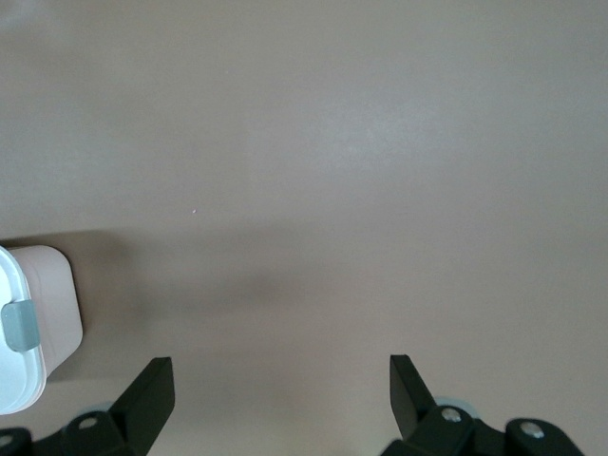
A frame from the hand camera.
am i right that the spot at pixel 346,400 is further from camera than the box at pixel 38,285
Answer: Yes.
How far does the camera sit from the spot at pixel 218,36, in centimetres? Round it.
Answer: 56 centimetres.
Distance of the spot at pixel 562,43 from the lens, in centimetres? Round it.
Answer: 56 centimetres.
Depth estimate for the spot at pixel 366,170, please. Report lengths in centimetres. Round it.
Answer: 59 centimetres.
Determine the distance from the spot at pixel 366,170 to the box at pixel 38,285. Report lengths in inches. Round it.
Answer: 20 inches.
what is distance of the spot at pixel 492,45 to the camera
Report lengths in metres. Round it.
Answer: 0.56 metres.
